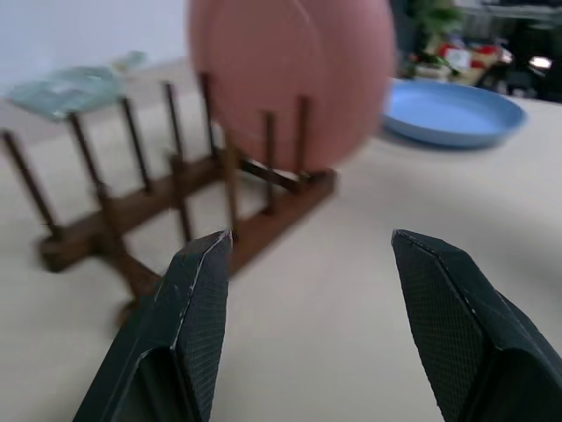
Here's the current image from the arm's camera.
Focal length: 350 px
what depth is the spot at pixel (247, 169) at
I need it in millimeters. about 347 mm
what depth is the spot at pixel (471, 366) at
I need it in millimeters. about 63 mm
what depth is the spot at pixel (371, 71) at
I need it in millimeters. about 220 mm
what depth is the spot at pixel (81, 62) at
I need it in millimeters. about 580 mm
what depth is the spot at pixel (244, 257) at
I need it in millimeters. about 238 mm
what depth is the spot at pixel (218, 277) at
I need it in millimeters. about 88 mm
